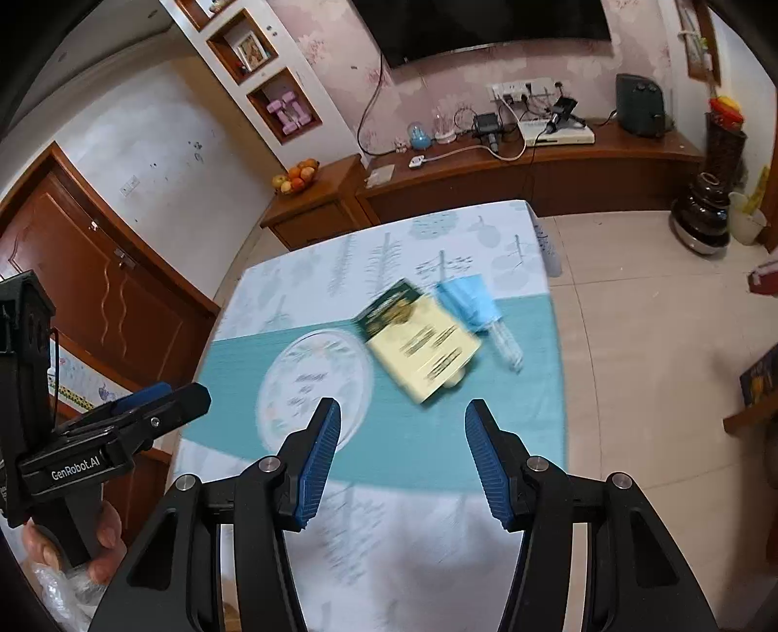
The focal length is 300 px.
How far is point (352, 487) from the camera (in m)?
0.32
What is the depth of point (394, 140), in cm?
145.2
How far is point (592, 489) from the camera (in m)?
0.07
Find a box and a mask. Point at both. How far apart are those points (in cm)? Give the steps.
Box: at (418, 343), depth ≈ 35.5 cm
Mask: at (469, 302), depth ≈ 37.4 cm
Difference across the image ≈ 8.4 cm
Depth difference = 37.4 - 35.5 = 1.9 cm
Total distance = sqrt(difference across the image^2 + depth difference^2) = sqrt(8.4^2 + 1.9^2) = 8.6 cm
